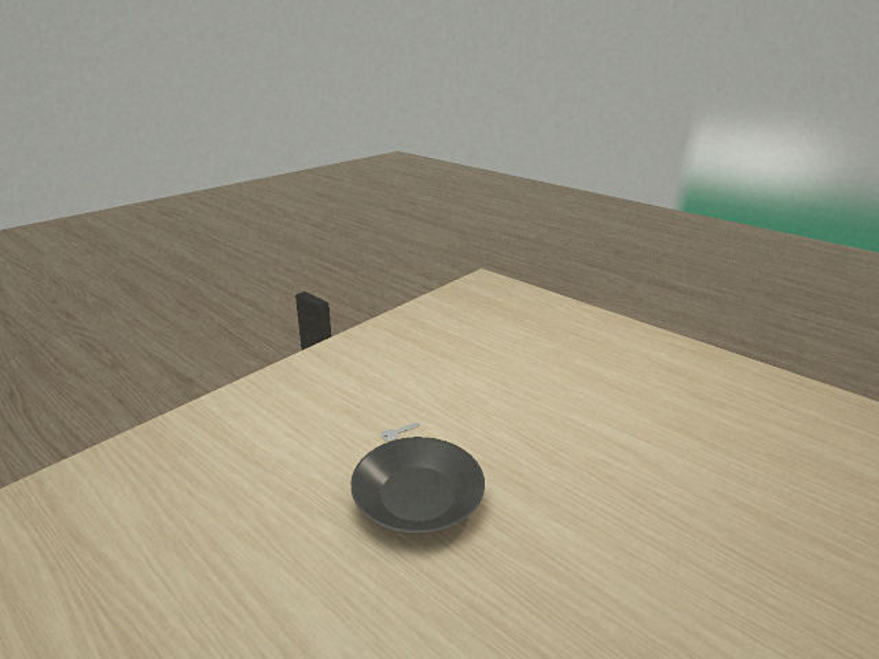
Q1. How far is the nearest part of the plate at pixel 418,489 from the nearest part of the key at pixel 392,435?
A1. 3.1 centimeters

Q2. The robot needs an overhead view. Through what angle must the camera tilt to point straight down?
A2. 61°

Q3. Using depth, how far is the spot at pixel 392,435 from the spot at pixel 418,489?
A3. 9.9 centimeters

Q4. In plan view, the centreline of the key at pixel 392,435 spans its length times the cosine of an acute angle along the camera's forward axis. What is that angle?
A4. 55°

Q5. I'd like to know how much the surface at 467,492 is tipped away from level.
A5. 34°

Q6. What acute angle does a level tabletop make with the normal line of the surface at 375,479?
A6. 59°

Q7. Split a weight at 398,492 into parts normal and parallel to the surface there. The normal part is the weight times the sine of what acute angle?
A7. 90°

